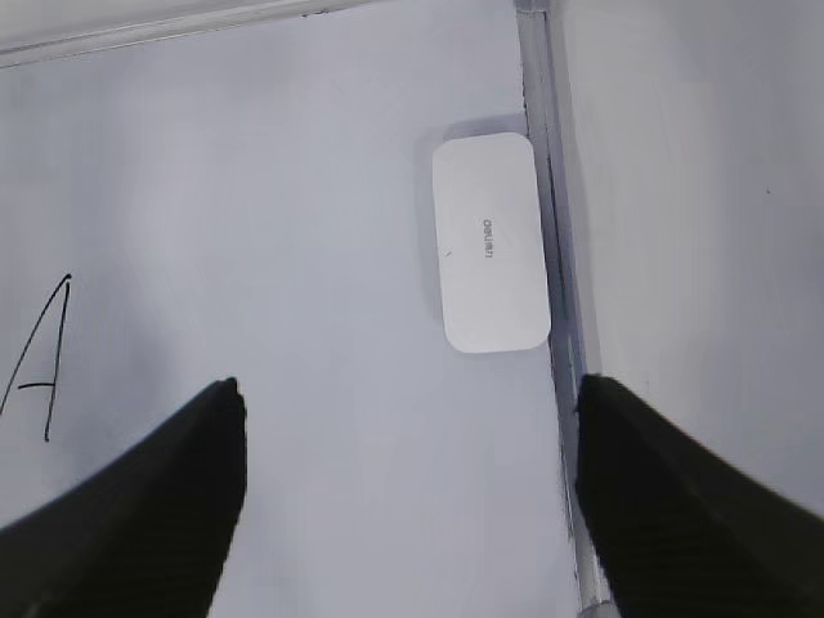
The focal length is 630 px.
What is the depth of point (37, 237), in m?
0.468
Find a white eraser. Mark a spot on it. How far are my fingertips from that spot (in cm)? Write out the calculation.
Where the fingertips would meet: at (408, 418), depth ≈ 12.1 cm
White eraser: at (484, 183), depth ≈ 39.9 cm
Ahead = object depth - fingertip depth = 39.9 - 12.1 = 27.8 cm
Right of the fingertips ≈ 4.5 cm
Down from the fingertips ≈ -9.0 cm
Distance = sqrt(ahead^2 + right^2 + down^2) = sqrt(27.8^2 + 4.5^2 + (-9.0)^2) = 29.6 cm
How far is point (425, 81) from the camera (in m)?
0.431
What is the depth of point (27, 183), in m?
0.476
